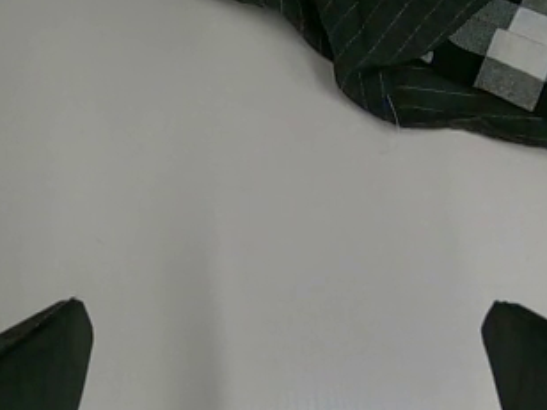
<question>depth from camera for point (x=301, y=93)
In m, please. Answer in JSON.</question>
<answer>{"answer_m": 0.409}</answer>
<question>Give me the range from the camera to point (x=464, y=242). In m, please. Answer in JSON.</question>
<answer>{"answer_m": 0.391}</answer>
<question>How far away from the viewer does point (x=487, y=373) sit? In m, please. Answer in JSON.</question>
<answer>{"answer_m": 0.367}</answer>
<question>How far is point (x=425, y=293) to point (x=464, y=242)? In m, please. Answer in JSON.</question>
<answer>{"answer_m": 0.040}</answer>
